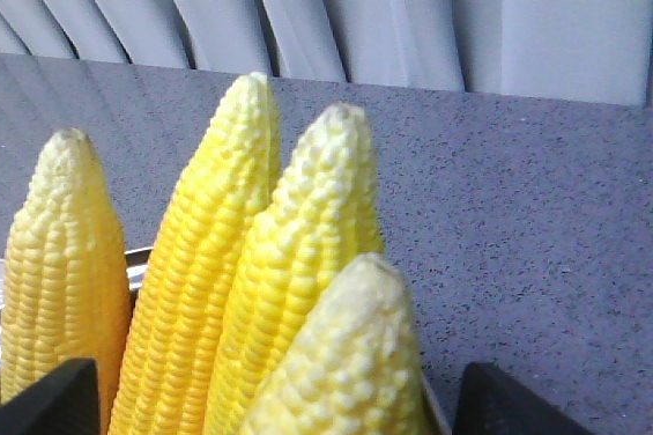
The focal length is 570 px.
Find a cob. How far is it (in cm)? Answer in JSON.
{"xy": [66, 286], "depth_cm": 19.8}
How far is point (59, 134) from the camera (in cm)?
18.7
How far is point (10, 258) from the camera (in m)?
0.198
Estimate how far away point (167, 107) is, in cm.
65.6
